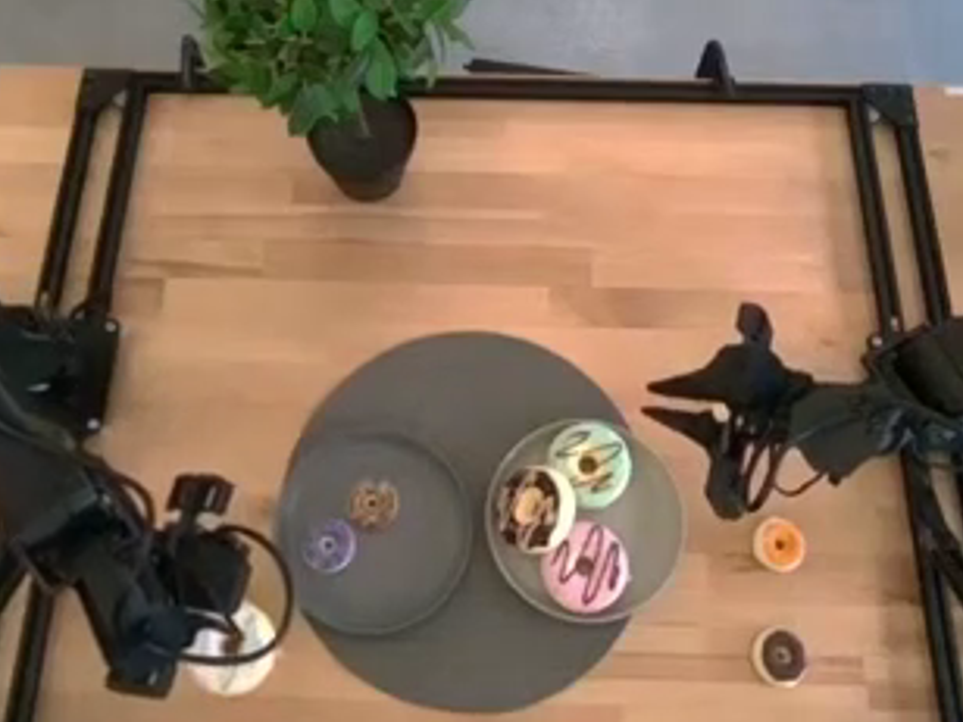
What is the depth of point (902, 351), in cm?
76.9
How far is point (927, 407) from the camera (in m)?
0.762
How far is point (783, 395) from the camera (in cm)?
80.3
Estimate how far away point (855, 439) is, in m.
0.711
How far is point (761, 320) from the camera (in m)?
0.865
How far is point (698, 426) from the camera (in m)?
0.837
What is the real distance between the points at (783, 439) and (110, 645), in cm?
53.2
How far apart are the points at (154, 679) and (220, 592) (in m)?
0.085
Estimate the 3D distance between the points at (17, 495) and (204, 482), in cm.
20.3
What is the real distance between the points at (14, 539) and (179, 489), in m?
0.199
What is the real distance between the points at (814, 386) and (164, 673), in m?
0.570
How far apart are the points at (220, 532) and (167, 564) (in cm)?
5.0
